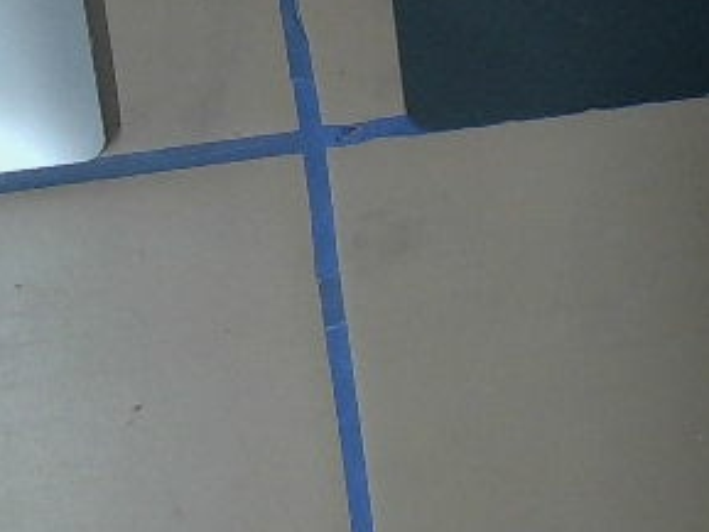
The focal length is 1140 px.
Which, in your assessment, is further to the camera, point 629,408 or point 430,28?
point 629,408

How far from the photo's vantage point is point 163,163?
0.49 m

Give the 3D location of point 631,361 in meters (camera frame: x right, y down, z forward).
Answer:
(0.125, 0.043, 0.523)

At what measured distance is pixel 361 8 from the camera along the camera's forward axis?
486 mm

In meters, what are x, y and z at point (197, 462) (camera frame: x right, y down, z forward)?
(-0.071, 0.089, 0.522)

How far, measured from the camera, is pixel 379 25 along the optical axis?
0.49 meters

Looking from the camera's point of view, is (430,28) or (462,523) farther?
(462,523)

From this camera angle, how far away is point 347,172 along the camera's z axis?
50.0 centimetres

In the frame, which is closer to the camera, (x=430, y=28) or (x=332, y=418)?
(x=430, y=28)

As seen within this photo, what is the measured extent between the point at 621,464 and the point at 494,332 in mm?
86

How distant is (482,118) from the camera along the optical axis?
497 millimetres

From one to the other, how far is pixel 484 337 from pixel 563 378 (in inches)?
1.61

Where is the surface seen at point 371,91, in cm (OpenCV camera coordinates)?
(0.7, -7.6, 49.3)

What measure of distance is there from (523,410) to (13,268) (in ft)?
0.78

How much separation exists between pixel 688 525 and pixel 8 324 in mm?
323

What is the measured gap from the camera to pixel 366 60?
49.1 cm

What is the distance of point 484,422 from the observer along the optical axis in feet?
1.72

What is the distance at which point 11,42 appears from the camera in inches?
18.72

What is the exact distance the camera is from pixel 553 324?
1.699 ft

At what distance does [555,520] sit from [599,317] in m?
0.10

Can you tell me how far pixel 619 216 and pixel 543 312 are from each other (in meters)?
0.05
